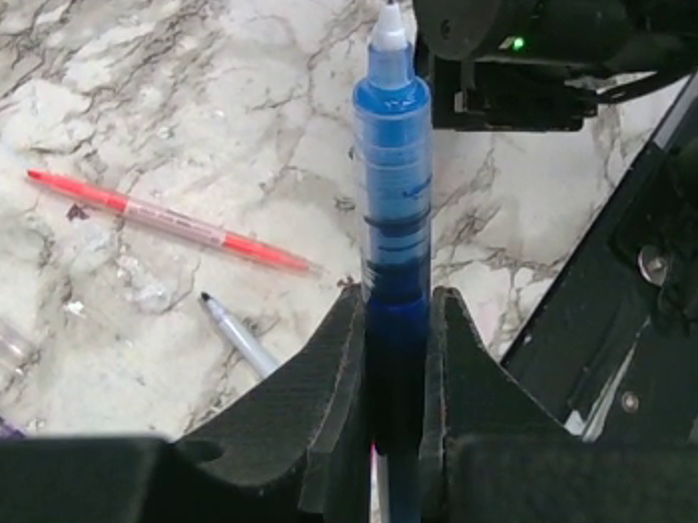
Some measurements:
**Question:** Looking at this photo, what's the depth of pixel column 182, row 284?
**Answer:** Its depth is about 38.8 centimeters.

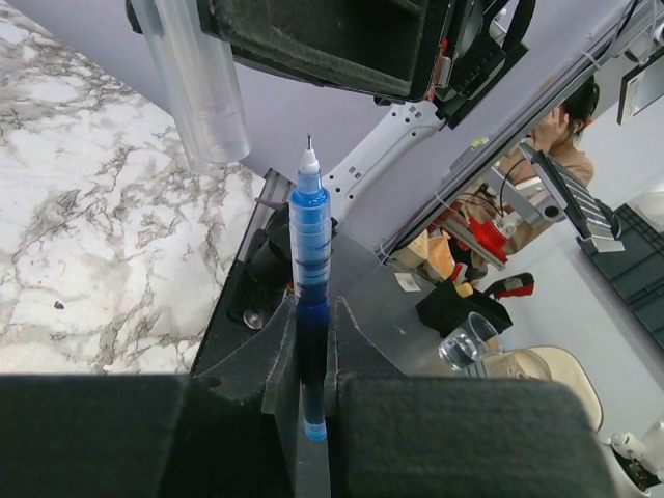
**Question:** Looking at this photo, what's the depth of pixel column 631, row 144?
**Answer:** Its depth is about 228.9 centimeters.

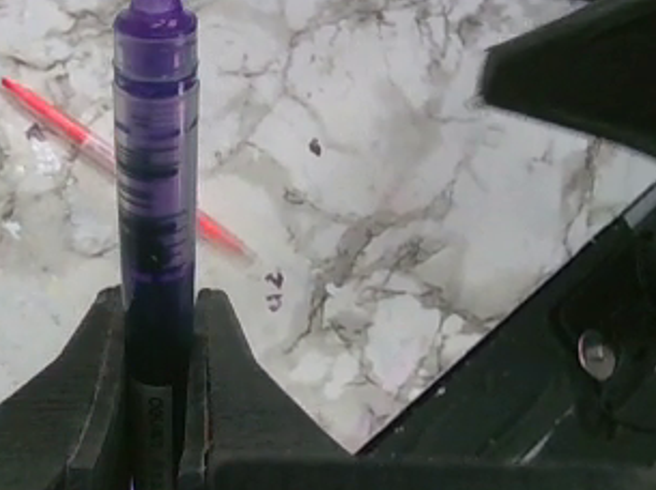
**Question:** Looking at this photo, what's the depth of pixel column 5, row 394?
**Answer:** Its depth is about 33.3 centimeters.

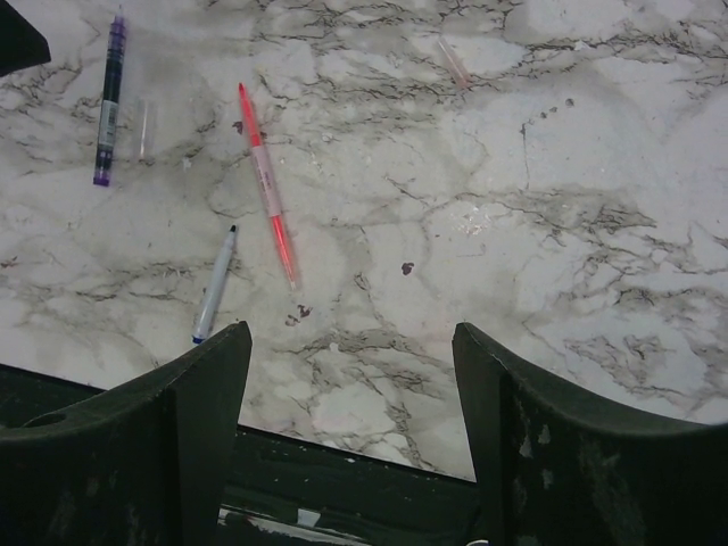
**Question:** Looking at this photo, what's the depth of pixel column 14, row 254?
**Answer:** Its depth is about 32.4 centimeters.

